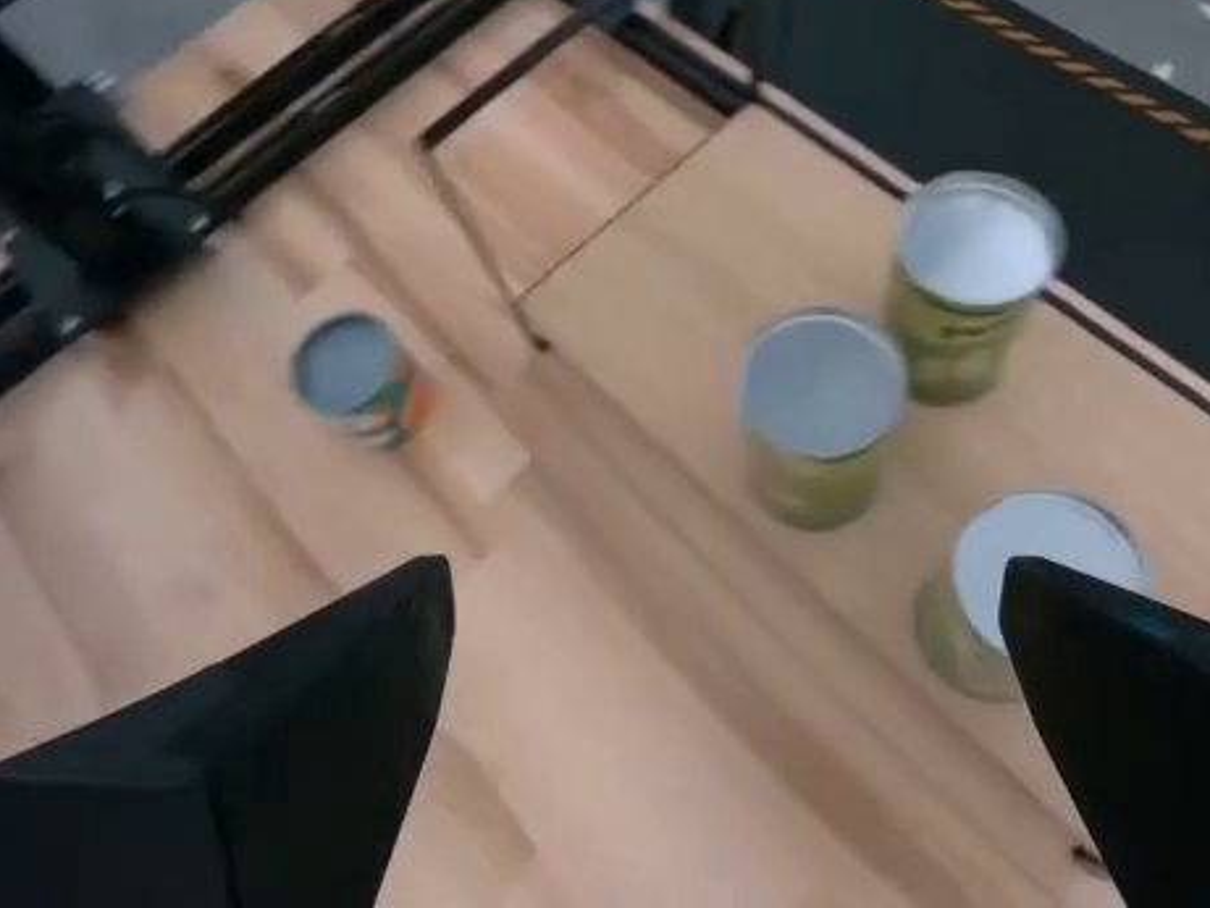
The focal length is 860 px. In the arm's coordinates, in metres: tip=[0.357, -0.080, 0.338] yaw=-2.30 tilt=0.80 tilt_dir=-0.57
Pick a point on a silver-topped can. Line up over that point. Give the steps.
Silver-topped can: at (1048, 526)
Going straight down, the gripper lands at: (803, 774)
Gap right in the image ~ 0.096 m
Gap up in the image ~ 0.075 m
Image right, in the arm's axes = (cos(yaw), sin(yaw)) = (cos(-2.30), sin(-2.30)) = (-0.666, -0.746)
Image up, in the arm's axes = (-sin(yaw), cos(yaw)) = (0.746, -0.666)
Move = gap right * image right + gap up * image up = 0.096 * (-0.666, -0.746) + 0.075 * (0.746, -0.666) = (-0.008, -0.122) m
Target = tip + move = (0.357, -0.080) + (-0.008, -0.122) = (0.349, -0.202) m
Distance to move = sqrt((-0.008)**2 + (-0.122)**2) = 0.122 m
Lined up before moving (within 0.02 m)? 0.122 >= 0.02, so no
